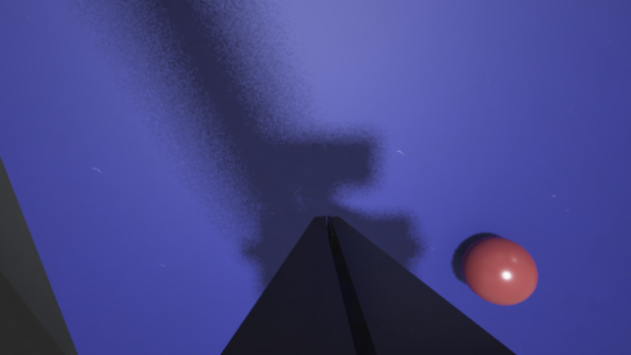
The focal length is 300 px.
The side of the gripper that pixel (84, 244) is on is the left.
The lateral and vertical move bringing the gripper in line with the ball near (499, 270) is 10.5 cm right and 3.7 cm down.
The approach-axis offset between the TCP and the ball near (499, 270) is 1.9 cm.
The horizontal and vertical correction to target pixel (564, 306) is 19.2 cm right and 9.6 cm down.
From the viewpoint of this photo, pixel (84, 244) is 20.6 cm away.
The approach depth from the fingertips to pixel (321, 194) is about 5.5 cm.
